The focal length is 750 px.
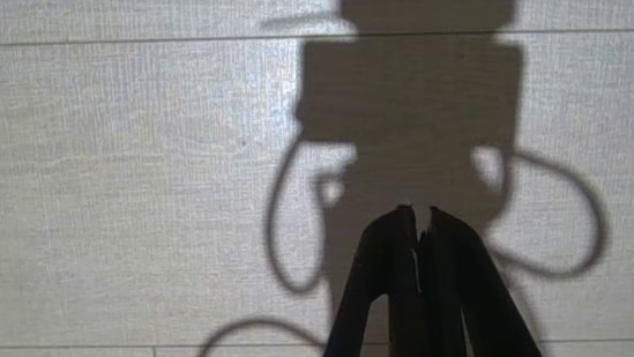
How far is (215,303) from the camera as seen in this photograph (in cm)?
49.3

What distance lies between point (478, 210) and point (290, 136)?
0.412 ft

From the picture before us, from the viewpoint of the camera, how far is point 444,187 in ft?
1.540

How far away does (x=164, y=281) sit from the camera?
493 millimetres

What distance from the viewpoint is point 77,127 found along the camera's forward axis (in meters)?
0.477

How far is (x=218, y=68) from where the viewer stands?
1.525 feet

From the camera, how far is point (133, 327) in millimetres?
501

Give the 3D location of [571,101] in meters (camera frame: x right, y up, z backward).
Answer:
(0.153, 0.046, -0.455)

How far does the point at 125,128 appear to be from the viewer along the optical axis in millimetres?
475

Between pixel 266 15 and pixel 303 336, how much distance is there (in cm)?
20.3

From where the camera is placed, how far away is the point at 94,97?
47.3 centimetres

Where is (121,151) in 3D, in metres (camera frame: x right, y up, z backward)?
(-0.120, 0.015, -0.478)

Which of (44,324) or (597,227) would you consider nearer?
(597,227)

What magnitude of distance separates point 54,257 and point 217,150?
0.426 feet

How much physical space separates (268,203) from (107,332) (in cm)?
14.2

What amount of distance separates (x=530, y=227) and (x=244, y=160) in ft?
0.603

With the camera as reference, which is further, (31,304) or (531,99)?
(31,304)

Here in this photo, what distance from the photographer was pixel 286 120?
18.41 inches

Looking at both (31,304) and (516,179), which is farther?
(31,304)

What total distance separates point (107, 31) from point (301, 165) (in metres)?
0.138

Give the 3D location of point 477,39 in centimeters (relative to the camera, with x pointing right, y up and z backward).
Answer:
(9.5, 8.0, -45.2)
